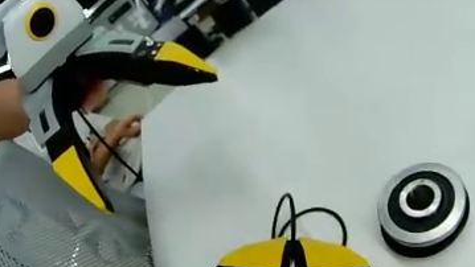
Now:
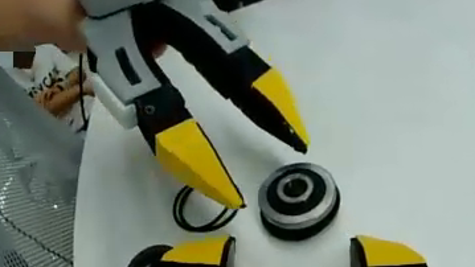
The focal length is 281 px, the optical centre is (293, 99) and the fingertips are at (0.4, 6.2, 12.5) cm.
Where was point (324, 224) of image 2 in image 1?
[456, 234]
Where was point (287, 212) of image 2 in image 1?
[415, 227]
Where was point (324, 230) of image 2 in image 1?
[457, 241]
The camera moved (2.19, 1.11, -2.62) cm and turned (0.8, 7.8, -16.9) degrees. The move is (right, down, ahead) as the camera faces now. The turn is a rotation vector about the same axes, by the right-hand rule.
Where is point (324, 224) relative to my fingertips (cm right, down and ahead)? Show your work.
Match in image 1: (456, 234)
Lens distortion: too large to triangulate
Estimated depth: about 13.1 cm
Right of the camera: about 1.6 cm
Down from the camera: about 6.3 cm
From the fingertips = (right, down, depth) - fingertips = (1.6, 6.3, 13.1) - (0.4, 6.2, 12.5) = (1.2, 0.1, 0.6) cm
Would the fingertips close on that exact spot? maybe
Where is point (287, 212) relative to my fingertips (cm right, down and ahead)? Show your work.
Match in image 1: (415, 227)
Lens distortion: too large to triangulate
Estimated depth: about 13.3 cm
Right of the camera: about -0.3 cm
Down from the camera: about 5.7 cm
From the fingertips = (right, down, depth) - fingertips = (-0.3, 5.7, 13.3) - (0.4, 6.2, 12.5) = (-0.7, -0.5, 0.8) cm
Would the fingertips close on that exact spot? maybe
